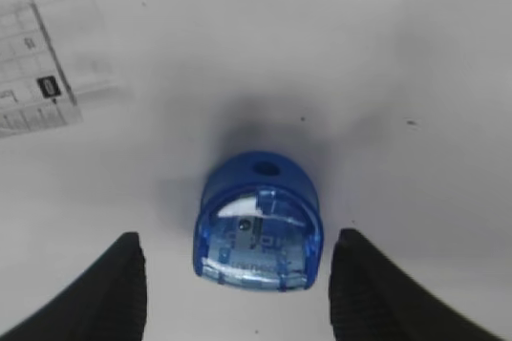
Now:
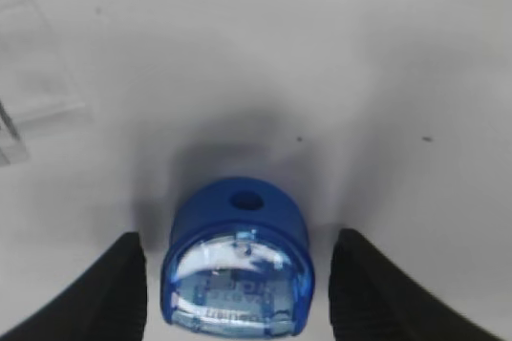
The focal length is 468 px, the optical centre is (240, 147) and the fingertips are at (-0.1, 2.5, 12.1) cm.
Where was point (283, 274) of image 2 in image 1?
[297, 232]
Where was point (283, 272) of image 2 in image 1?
[297, 230]
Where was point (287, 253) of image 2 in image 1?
[300, 213]
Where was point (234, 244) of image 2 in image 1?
[256, 203]
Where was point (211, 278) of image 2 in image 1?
[236, 233]
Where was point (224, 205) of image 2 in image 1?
[247, 171]
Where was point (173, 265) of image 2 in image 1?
[205, 221]
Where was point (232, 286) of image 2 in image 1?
[254, 240]
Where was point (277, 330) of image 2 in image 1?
[291, 284]
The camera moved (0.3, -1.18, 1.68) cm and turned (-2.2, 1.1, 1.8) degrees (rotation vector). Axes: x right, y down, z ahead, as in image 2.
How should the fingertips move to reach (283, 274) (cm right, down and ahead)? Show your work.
Same point in image 1: (297, 232)
Lens distortion: small
Corrected for the turn = (297, 232) rotated by (2.2, -1.1, -1.8) degrees = (290, 212)
Parallax in y = 212 − 274 = -62 px
Pixels from centre = 212 − 147 = 65 px
Depth = (focal length × move down − pixels from centre × move ahead) / parallax = (468 × (-1.18) − 65 × 1.68) / (-62) = (-552.24 − 109.2) / (-62) = -661.44 / (-62) = 10.7 cm
Right of the camera = (x − centre x) × depth / focal length = (283 − 240) × 10.7 / 468 = 1.0 cm
Down from the camera = (y − centre y) × depth / focal length = (274 − 147) × 10.7 / 468 = 2.9 cm
Offset = (right, down, depth) − fingertips = (1.0, 2.9, 10.7) − (-0.1, 2.5, 12.1) = (1.1, 0.4, -1.4) cm
Is that point where the fingertips would close? yes
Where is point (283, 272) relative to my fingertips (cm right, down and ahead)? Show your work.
Same point in image 1: (297, 230)
Lens distortion: small
Corrected for the turn = (297, 230) rotated by (2.2, -1.1, -1.8) degrees = (290, 210)
Parallax in y = 210 − 272 = -62 px
Pixels from centre = 210 − 147 = 63 px
Depth = (focal length × move down − pixels from centre × move ahead) / parallax = (468 × (-1.18) − 63 × 1.68) / (-62) = (-552.24 − 105.84) / (-62) = -658.08 / (-62) = 10.6 cm
Right of the camera = (x − centre x) × depth / focal length = (283 − 240) × 10.6 / 468 = 1.0 cm
Down from the camera = (y − centre y) × depth / focal length = (272 − 147) × 10.6 / 468 = 2.8 cm
Offset = (right, down, depth) − fingertips = (1.0, 2.8, 10.6) − (-0.1, 2.5, 12.1) = (1.1, 0.3, -1.5) cm
Is that point where the fingertips would close? yes
